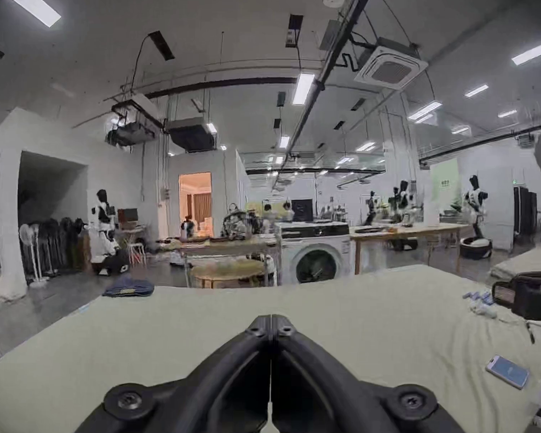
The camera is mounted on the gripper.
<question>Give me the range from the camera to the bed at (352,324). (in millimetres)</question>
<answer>635</answer>
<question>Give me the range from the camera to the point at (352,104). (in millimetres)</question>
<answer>7293</answer>
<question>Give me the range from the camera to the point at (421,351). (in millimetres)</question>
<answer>401</answer>
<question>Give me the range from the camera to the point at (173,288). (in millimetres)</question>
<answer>1035</answer>
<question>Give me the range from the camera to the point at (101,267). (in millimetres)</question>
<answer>2700</answer>
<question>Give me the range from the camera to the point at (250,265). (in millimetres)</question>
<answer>2048</answer>
